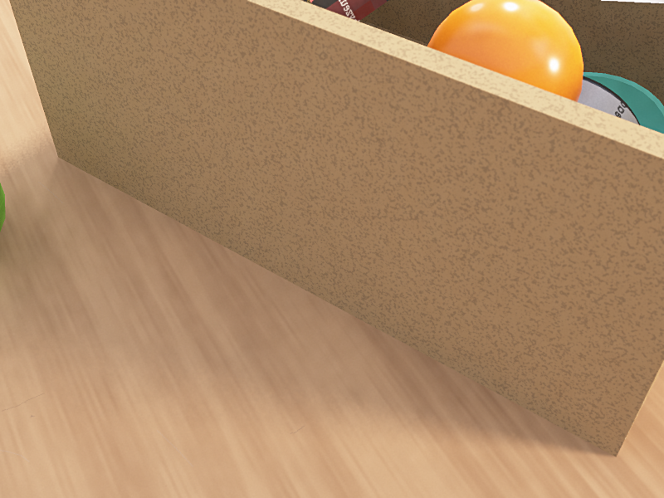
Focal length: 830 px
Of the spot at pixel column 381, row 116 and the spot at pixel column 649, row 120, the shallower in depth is the spot at pixel column 381, row 116.
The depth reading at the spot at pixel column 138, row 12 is 15.6 inches.
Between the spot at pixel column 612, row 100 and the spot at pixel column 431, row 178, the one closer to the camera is the spot at pixel column 431, row 178.
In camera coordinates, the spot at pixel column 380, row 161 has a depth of 14.2 inches.
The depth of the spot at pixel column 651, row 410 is 16.1 inches.
